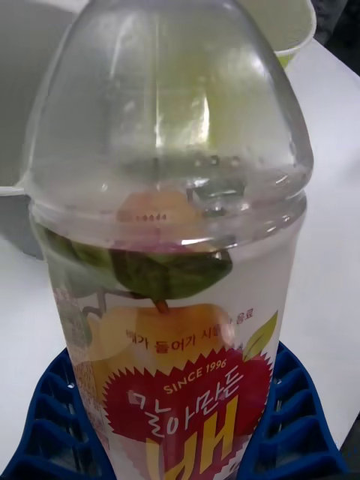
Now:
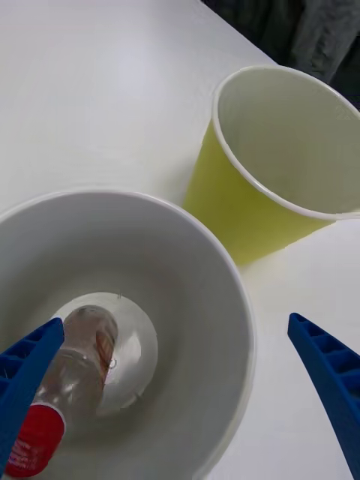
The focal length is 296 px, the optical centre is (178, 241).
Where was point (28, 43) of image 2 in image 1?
out of view
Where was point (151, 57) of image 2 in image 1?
out of view
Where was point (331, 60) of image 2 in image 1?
[335, 4]
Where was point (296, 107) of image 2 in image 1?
out of view
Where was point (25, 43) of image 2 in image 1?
out of view
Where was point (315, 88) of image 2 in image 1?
out of view
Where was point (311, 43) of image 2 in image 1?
out of view
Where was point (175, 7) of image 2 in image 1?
out of view
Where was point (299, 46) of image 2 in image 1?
out of view
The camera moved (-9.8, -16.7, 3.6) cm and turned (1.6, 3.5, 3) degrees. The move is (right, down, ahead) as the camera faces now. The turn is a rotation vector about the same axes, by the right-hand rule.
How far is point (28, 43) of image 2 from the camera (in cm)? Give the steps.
In image 1: out of view, so can't triangulate
Estimated depth ~ 60.4 cm
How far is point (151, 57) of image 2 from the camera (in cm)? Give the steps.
In image 1: out of view, so can't triangulate
Estimated depth ~ 67.3 cm
